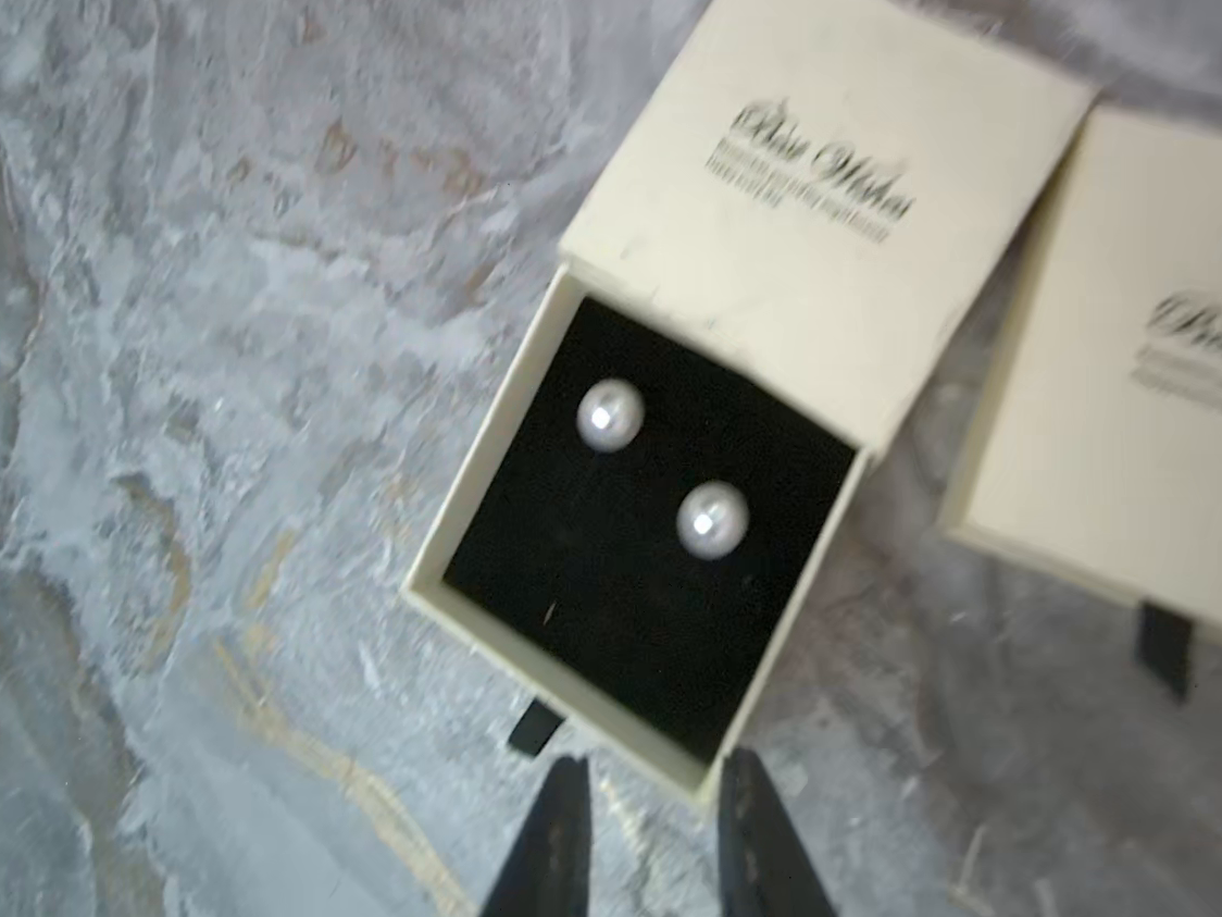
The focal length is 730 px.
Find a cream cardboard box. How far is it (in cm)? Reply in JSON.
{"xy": [830, 166], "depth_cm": 15.0}
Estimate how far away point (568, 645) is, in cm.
15.5
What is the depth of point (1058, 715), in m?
0.152
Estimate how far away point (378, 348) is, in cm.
20.3
